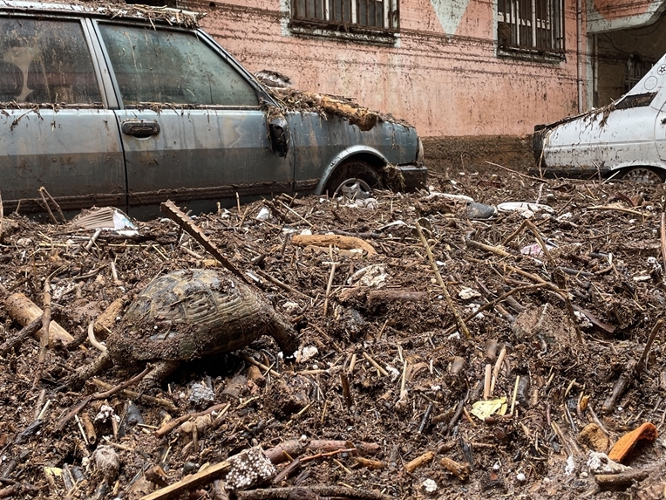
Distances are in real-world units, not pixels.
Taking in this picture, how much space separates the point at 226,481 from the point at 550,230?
322 cm

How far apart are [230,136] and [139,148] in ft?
2.24

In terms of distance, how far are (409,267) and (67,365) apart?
5.47 ft

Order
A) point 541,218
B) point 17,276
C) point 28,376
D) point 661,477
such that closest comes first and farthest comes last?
1. point 661,477
2. point 28,376
3. point 17,276
4. point 541,218

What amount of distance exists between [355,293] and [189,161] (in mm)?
1940

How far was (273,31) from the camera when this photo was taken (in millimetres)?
9006

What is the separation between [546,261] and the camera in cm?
382

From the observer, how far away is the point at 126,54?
15.2 ft

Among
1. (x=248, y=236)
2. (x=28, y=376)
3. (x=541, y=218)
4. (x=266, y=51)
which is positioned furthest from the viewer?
(x=266, y=51)

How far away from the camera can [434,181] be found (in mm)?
8119

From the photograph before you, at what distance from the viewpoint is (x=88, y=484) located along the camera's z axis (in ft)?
6.91

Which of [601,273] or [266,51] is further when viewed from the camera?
[266,51]

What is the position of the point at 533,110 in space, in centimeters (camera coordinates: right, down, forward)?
(355, -249, 1358)

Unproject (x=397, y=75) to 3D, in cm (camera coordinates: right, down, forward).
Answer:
(91, -248, 1077)

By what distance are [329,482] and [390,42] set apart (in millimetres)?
9177

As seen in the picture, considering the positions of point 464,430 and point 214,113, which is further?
point 214,113

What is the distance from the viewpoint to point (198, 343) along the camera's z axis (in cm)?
253

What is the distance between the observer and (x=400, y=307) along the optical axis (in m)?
3.21

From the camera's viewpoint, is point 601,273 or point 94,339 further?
point 601,273

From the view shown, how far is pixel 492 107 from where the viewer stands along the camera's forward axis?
12.6 metres

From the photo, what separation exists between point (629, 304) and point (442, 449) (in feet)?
4.71

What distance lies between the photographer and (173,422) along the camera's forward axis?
7.76ft

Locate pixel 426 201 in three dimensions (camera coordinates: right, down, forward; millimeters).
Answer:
(678, -357, 5536)
